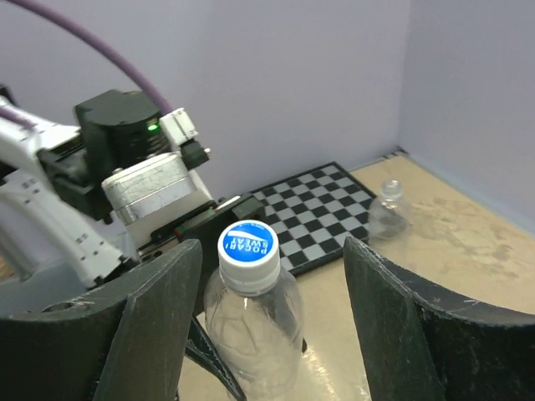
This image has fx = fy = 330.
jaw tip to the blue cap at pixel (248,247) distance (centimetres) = 1
